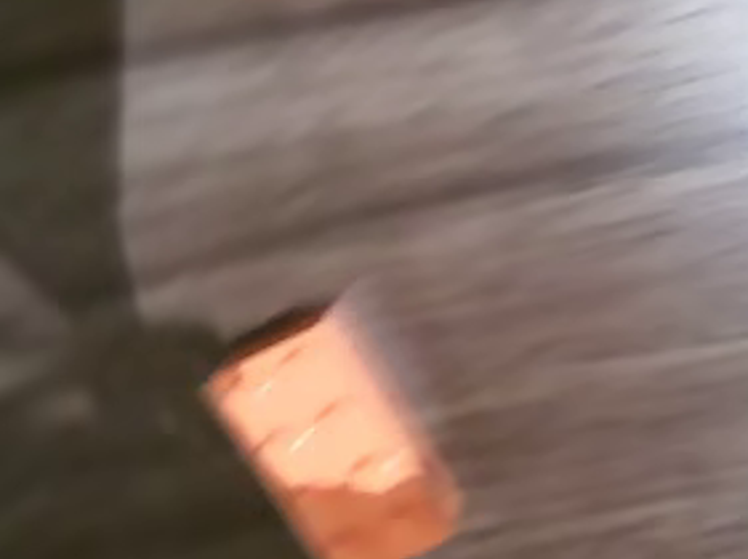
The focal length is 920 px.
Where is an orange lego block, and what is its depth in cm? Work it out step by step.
Position in the image: (336, 451)
Edge pixels: (267, 344), (407, 557)
Apparent size = √((407 − 267)² + (557 − 344)²) = 255 px
Physical size ≈ 3.4 cm
Distance = focal length × physical size ÷ apparent size = 920 × 3.4 ÷ 255 = 12.3 cm
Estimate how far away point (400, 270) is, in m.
0.121
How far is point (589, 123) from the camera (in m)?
0.119
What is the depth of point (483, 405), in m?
0.127
